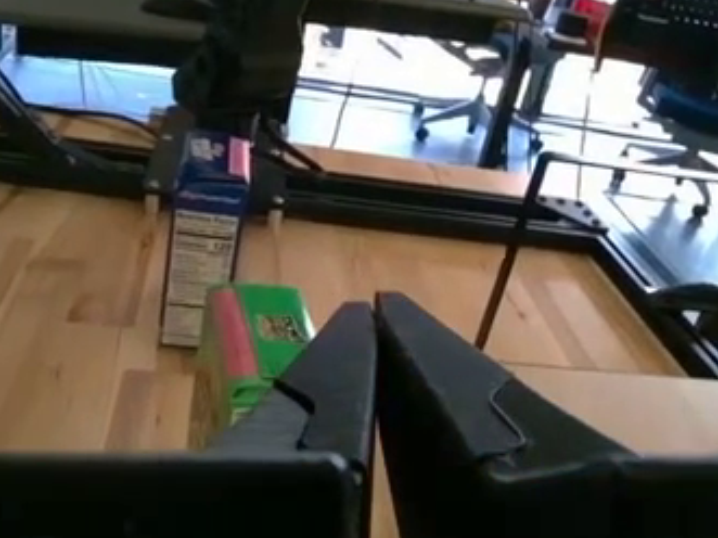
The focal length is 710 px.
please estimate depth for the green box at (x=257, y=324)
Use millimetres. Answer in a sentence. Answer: Looking through the camera, the green box at (x=257, y=324) is about 282mm away.
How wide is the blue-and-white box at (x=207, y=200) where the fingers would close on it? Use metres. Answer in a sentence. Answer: A gripper closing on the blue-and-white box at (x=207, y=200) needs an opening of about 0.040m.
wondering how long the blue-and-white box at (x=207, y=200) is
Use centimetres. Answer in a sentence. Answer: Tip to tip, the blue-and-white box at (x=207, y=200) measures about 13.3cm.
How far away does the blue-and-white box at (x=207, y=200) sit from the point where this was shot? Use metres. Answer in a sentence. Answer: Measured from the camera, the blue-and-white box at (x=207, y=200) is 0.401m away.
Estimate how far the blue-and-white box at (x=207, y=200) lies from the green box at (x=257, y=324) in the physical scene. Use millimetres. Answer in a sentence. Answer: The estimated distance from the blue-and-white box at (x=207, y=200) to the green box at (x=257, y=324) is 134mm.
